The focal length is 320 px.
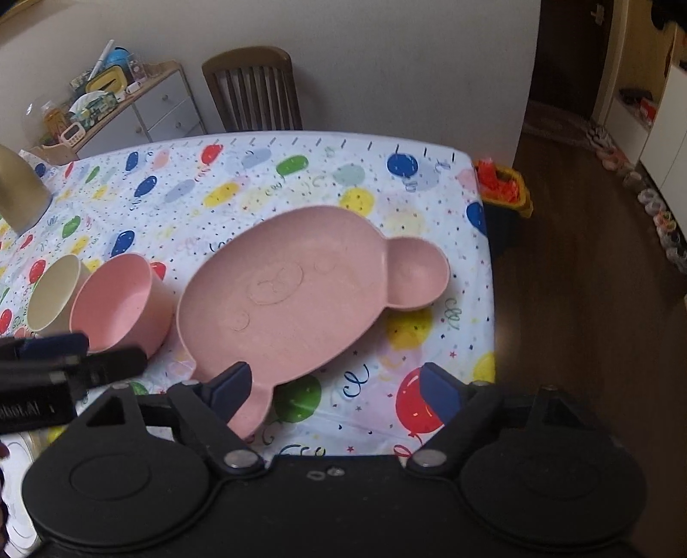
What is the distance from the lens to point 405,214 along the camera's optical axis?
33.0 cm

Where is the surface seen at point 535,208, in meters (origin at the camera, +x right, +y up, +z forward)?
(0.963, 0.405, 1.298)

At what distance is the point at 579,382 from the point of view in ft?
2.784

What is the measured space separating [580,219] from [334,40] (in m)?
1.387

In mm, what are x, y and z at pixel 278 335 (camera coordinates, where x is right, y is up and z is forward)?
(-49, -37, 269)

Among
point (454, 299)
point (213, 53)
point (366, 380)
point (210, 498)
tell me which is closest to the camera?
point (210, 498)

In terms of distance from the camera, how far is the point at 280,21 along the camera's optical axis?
768 millimetres

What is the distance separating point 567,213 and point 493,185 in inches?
25.18

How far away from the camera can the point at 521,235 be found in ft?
4.003

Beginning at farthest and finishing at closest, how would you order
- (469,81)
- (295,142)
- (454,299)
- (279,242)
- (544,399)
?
(469,81), (295,142), (279,242), (454,299), (544,399)

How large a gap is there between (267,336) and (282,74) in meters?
0.894

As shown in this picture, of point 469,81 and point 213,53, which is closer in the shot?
point 469,81

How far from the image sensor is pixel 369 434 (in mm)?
217

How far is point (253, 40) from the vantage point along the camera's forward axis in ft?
2.753

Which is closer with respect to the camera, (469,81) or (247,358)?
(247,358)

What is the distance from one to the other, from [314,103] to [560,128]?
192.6 centimetres

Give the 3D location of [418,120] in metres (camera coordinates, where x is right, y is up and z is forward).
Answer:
(0.292, 0.612, 0.996)

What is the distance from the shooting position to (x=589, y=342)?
0.917 metres

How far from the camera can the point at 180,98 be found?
1.004 meters

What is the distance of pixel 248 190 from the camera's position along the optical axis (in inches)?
15.14

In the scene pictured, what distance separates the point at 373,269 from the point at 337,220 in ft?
0.202

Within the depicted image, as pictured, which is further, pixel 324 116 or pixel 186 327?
pixel 324 116
